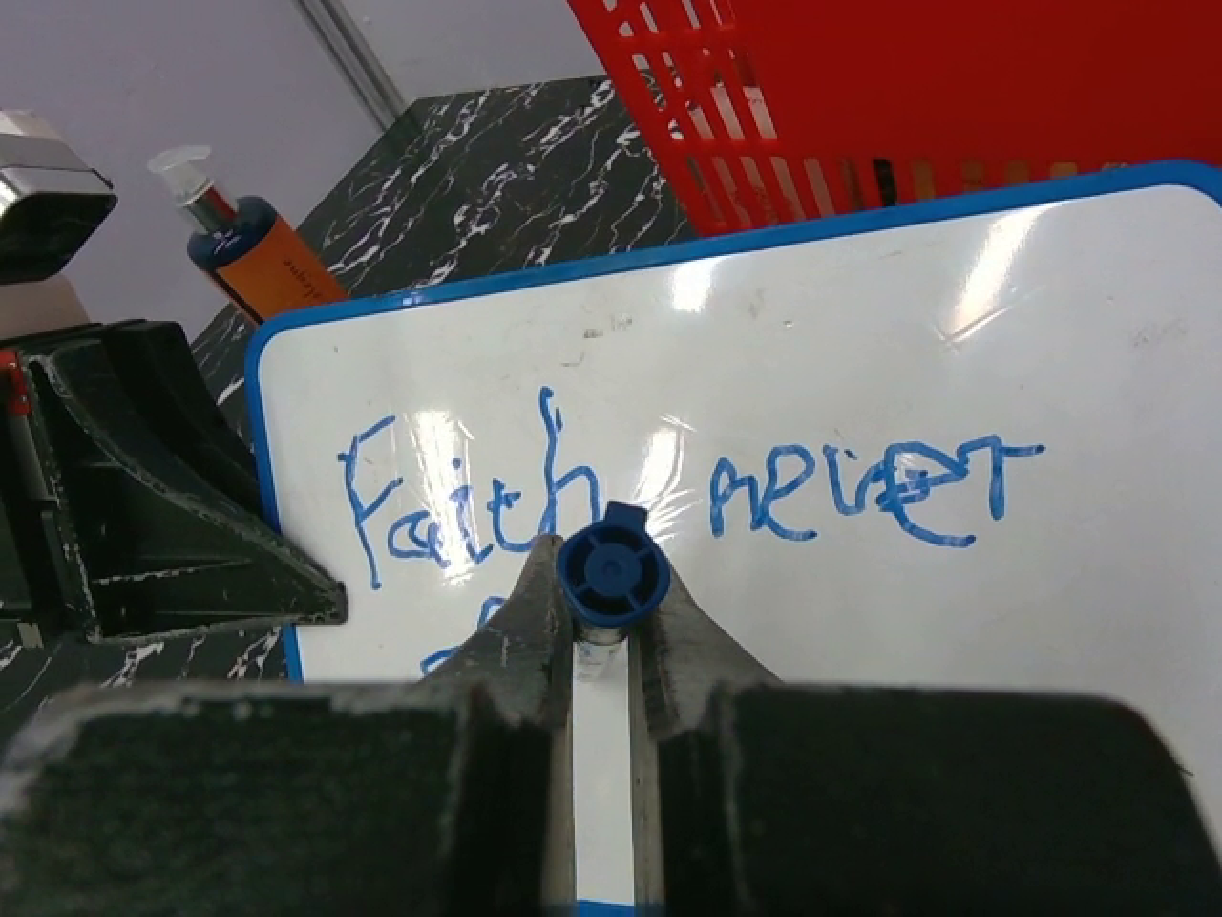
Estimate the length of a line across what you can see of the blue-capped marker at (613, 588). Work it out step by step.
Physical size ≈ 1.4 cm
Opposite edges: (566, 597), (669, 579)
Apparent size = √((669 − 566)² + (597 − 579)²) = 105 px
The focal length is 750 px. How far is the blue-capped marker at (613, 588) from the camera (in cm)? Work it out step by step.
Depth = focal length × physical size / apparent size = 750 × 1.4 / 105 = 10.0 cm
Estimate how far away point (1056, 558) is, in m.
0.194
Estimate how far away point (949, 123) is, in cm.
25.5
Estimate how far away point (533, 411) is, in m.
0.235
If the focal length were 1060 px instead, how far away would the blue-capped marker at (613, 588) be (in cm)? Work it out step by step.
Depth = focal length × physical size / apparent size = 1060 × 1.4 / 105 = 14.1 cm
